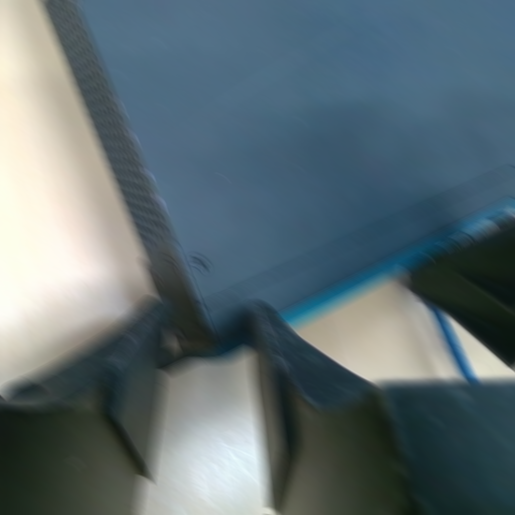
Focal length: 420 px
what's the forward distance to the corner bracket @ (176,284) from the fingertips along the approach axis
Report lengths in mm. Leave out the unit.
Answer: 9
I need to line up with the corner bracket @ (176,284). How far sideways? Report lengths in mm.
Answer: 13 left
